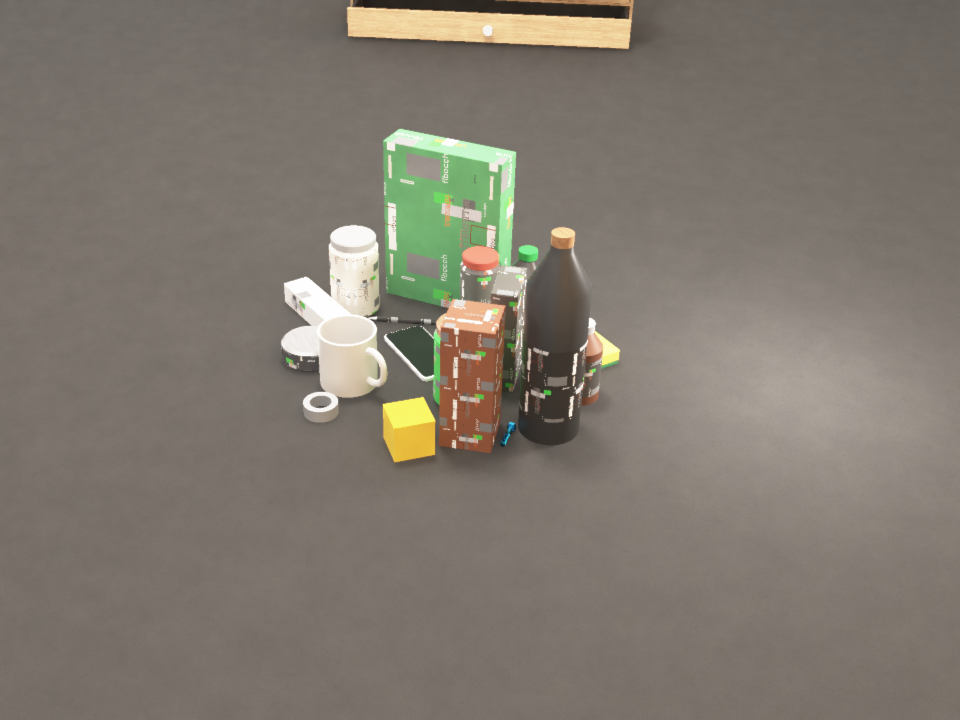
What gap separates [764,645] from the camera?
1.275 metres

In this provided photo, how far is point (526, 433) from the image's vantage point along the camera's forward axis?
1582 mm

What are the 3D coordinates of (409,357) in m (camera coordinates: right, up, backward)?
(-0.109, 0.004, -1.737)

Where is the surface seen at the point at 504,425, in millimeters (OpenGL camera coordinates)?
(35, -94, -1611)

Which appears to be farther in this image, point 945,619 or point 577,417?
point 577,417

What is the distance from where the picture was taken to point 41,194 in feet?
7.227

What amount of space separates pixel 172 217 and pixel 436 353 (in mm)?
795

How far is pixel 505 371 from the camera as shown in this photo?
166.0 centimetres

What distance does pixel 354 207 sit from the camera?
219.4 centimetres

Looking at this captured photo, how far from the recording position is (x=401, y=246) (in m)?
1.856

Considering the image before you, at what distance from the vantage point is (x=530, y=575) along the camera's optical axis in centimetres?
135.8

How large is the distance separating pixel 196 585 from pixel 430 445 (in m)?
0.372

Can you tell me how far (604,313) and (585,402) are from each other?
0.272 metres

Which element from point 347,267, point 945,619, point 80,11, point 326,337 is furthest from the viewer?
point 80,11

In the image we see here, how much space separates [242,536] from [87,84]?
172.2 cm

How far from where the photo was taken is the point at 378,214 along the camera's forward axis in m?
2.171

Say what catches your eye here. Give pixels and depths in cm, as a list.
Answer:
- bottle (554,344): 148.2 cm
- phone (414,350): 175.5 cm
